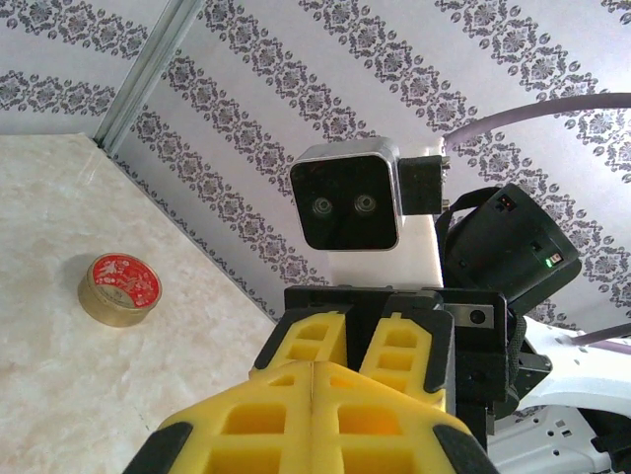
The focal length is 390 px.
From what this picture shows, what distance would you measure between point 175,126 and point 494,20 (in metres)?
0.59

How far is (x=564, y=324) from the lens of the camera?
26.01 inches

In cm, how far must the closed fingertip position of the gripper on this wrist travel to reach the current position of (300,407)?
2.5

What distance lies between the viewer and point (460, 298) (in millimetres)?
162

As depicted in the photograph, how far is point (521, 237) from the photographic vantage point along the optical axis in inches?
8.10

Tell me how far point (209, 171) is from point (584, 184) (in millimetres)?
660

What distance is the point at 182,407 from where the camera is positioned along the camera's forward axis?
48.8cm

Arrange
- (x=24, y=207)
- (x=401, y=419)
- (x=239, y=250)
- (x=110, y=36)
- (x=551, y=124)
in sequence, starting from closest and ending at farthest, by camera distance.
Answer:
(x=401, y=419)
(x=24, y=207)
(x=551, y=124)
(x=110, y=36)
(x=239, y=250)

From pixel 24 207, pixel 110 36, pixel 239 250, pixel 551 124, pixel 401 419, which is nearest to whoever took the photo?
pixel 401 419

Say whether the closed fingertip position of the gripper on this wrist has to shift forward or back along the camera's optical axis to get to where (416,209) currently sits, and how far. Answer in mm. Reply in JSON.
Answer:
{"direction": "forward", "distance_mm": 63}

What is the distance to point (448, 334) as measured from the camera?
12.6 centimetres

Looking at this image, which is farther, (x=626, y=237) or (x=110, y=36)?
(x=110, y=36)

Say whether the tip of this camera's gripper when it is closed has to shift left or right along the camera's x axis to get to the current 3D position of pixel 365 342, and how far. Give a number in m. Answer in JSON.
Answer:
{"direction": "right", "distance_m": 0.023}

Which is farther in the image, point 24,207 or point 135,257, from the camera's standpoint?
point 135,257

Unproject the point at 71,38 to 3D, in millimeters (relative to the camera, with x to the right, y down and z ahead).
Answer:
(-372, -316, 600)

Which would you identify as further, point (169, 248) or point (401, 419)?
point (169, 248)

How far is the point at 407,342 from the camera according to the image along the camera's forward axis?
0.430 ft

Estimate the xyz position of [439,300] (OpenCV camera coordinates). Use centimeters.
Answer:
(5.0, 2.3, 15.0)

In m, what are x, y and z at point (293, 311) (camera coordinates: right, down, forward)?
(-0.006, 0.029, 0.157)

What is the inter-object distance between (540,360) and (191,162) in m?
0.70

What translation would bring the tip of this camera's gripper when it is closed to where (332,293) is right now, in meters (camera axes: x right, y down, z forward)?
(0.010, -0.011, 0.076)

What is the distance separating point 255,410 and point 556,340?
325 millimetres

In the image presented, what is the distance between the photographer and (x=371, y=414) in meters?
0.07

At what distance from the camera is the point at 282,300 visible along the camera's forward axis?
806 mm

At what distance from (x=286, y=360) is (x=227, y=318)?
554mm

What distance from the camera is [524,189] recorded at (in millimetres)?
628

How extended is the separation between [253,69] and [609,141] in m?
0.59
